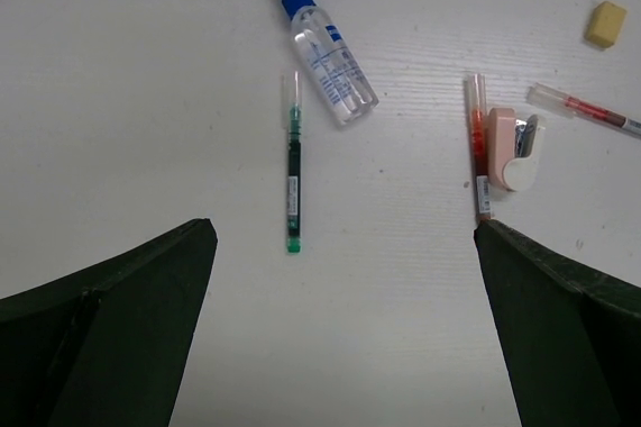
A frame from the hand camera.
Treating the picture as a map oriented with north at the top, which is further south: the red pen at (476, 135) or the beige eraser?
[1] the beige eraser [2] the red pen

[2] the red pen

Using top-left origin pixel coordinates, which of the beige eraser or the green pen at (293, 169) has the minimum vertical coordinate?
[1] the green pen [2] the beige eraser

[2] the beige eraser

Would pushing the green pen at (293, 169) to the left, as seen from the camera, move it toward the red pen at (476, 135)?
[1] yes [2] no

[2] no

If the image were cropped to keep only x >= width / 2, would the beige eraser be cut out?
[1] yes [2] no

[2] no

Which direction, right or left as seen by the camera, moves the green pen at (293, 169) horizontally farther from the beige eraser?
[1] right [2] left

[2] left

